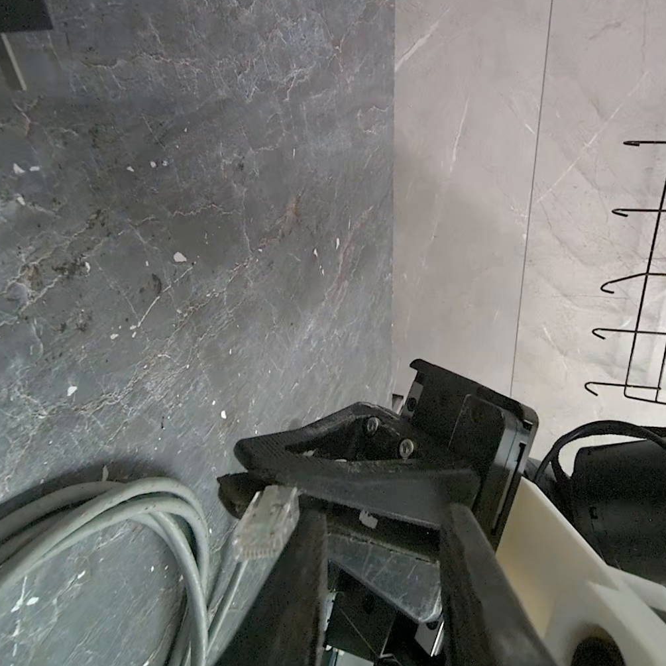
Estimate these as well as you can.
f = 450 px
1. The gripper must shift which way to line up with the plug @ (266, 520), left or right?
left
